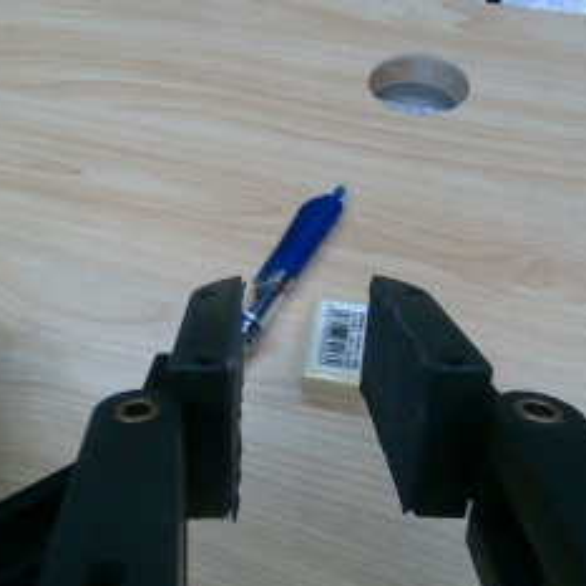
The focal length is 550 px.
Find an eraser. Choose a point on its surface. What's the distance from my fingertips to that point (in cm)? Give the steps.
Where the fingertips would meet: pixel (293, 333), depth ≈ 11.2 cm
Eraser: pixel (330, 368), depth ≈ 17.9 cm
Ahead = object depth - fingertip depth = 17.9 - 11.2 = 6.7 cm
Right of the fingertips ≈ 1.7 cm
Down from the fingertips ≈ 1.5 cm
Distance = √(ahead² + right² + down²) = √(6.7² + 1.7² + 1.5²) = 7.1 cm
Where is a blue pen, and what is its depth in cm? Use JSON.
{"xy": [320, 212], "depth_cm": 22.1}
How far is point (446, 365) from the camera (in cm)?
7.4
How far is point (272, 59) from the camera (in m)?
0.297
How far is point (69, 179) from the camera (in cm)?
25.5
